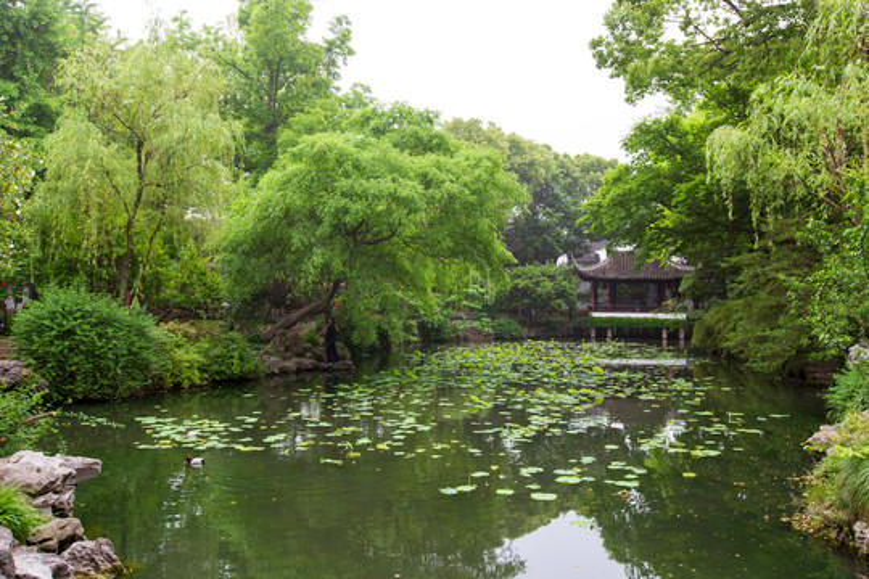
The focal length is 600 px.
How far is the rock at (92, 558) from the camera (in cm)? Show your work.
Edges: (61, 557), (119, 557)
True span ≈ 33.2 cm
Apparent span = 119 - 61 = 58 px
Distance = focal length * true span / apparent span = 600 * 33.2 / 58 = 343.4 cm
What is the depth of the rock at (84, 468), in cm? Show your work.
Edges: (62, 463), (102, 463)
True span ≈ 32.4 cm
Apparent span = 102 - 62 = 40 px
Distance = focal length * true span / apparent span = 600 * 32.4 / 40 = 486.0 cm
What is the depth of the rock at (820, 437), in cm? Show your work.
Edges: (809, 452), (835, 426)
True span ≈ 34.8 cm
Apparent span = sqrt((835 - 809)^2 + (452 - 426)^2) = 37 px
Distance = focal length * true span / apparent span = 600 * 34.8 / 37 = 564.3 cm
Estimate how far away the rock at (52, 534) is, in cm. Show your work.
Edges: (28, 545), (78, 519)
True span ≈ 33.5 cm
Apparent span = sqrt((78 - 28)^2 + (545 - 519)^2) = 56 px
Distance = focal length * true span / apparent span = 600 * 33.5 / 56 = 358.9 cm
